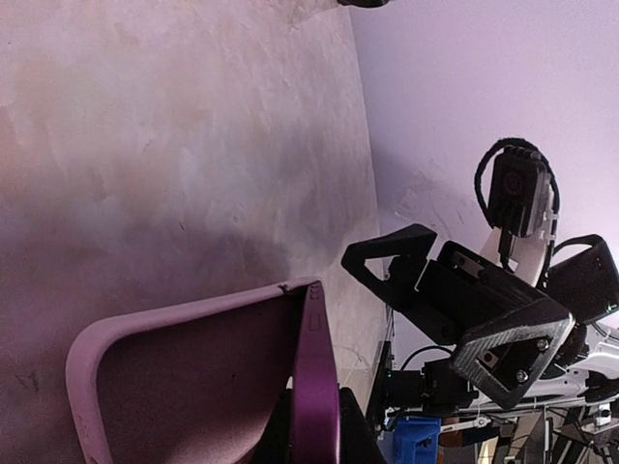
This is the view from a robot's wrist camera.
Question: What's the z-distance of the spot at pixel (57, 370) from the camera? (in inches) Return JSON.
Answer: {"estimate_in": 2.5}

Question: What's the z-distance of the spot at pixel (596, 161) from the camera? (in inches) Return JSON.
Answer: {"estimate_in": 18.8}

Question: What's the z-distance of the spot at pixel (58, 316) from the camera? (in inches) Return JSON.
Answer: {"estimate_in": 2.7}

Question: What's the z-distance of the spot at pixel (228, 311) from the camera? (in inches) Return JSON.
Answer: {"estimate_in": 4.4}

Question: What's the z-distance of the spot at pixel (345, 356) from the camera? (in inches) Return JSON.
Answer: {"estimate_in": 12.8}

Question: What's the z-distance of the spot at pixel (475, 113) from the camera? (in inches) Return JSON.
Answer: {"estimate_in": 21.2}

